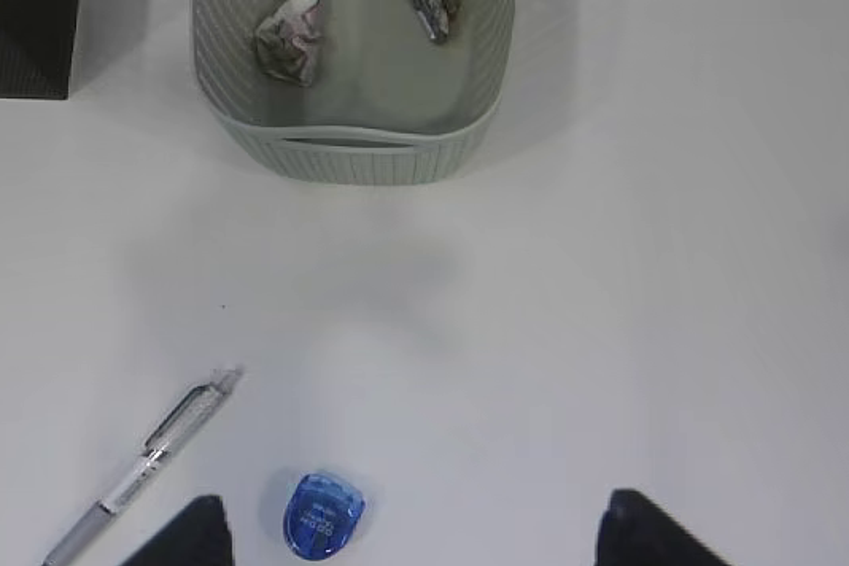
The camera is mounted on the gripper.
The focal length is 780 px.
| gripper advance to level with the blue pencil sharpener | 23.4 centimeters |
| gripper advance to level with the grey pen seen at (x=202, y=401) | 27.3 centimeters |
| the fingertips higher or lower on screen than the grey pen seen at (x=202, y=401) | Lower |
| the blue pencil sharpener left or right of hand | Left |
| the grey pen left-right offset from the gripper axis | Left by 10.5 centimeters |
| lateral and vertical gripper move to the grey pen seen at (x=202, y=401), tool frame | Left by 10.5 centimeters / down by 12.4 centimeters |
